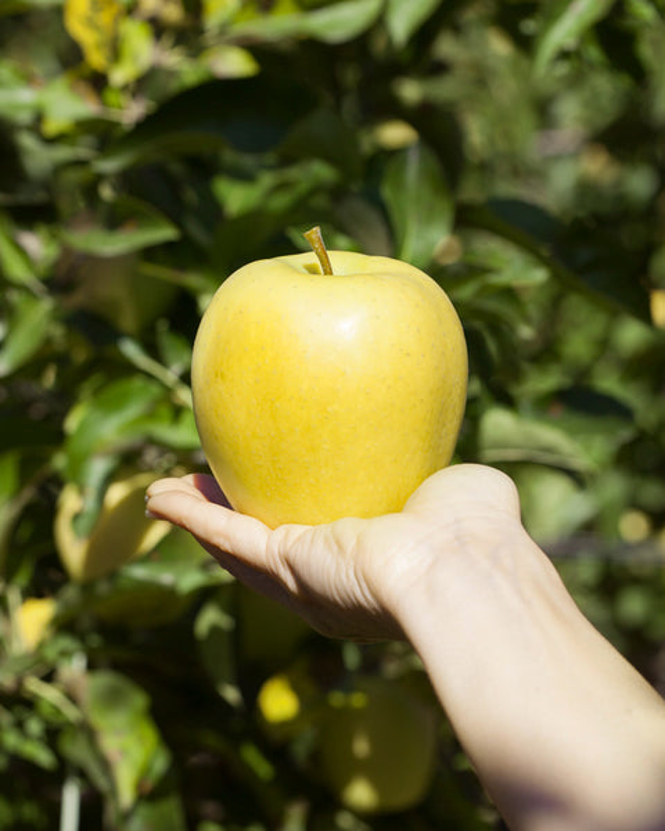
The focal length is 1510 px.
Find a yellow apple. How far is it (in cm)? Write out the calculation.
Position in the image: (327, 384)
Endpoints: (222, 486), (435, 284)
Apparent size = sqrt((435 - 222)**2 + (486 - 284)**2) = 294 px
True size ~ 9.1 cm
Distance from the camera = focal length * true size / apparent size = 1510 * 9.1 / 294 = 46.7 cm
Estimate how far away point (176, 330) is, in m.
0.606
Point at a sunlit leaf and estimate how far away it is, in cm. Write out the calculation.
Position in the image: (125, 734)
Endpoints: (103, 671), (144, 792)
Apparent size = sqrt((144 - 103)**2 + (792 - 671)**2) = 128 px
True size ~ 5.1 cm
Distance from the camera = focal length * true size / apparent size = 1510 * 5.1 / 128 = 60.2 cm
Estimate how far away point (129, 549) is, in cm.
61.4
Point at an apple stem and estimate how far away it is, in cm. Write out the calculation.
Position in the image: (319, 248)
Endpoints: (311, 229), (330, 273)
Apparent size = sqrt((330 - 311)**2 + (273 - 229)**2) = 48 px
True size ~ 1.5 cm
Distance from the camera = focal length * true size / apparent size = 1510 * 1.5 / 48 = 47.2 cm
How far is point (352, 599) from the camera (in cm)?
44.9
